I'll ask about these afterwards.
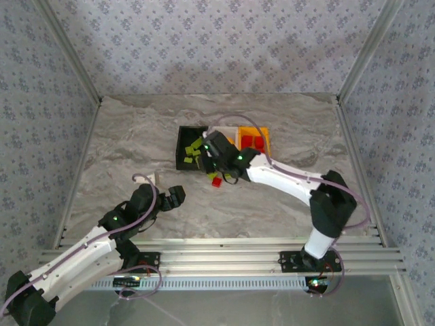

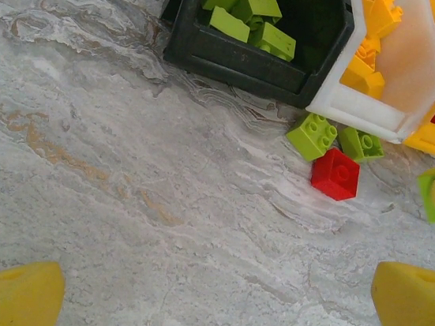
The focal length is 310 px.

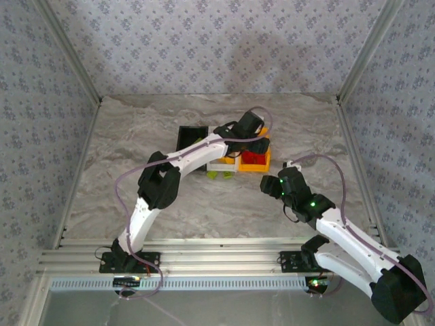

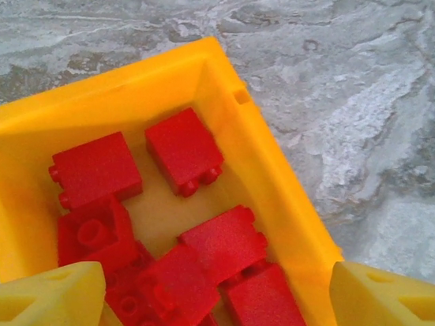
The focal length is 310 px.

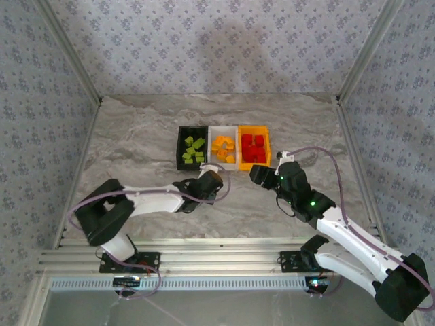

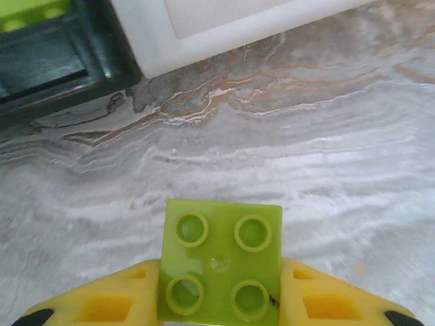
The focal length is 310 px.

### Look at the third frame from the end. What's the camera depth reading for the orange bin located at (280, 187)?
5.4in

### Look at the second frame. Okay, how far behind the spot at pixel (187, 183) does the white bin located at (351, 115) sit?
2.1in

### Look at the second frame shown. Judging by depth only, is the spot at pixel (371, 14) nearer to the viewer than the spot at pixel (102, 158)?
No

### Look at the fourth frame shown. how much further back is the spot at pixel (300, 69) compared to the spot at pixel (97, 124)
3.7in

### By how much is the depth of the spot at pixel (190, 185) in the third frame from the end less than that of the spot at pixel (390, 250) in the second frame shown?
4.5in

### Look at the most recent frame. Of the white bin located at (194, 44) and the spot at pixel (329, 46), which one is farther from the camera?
The spot at pixel (329, 46)

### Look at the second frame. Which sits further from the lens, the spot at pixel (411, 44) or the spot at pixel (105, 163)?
The spot at pixel (411, 44)

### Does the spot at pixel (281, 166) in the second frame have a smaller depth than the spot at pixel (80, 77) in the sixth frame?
No

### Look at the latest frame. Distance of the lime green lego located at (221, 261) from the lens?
3.0in

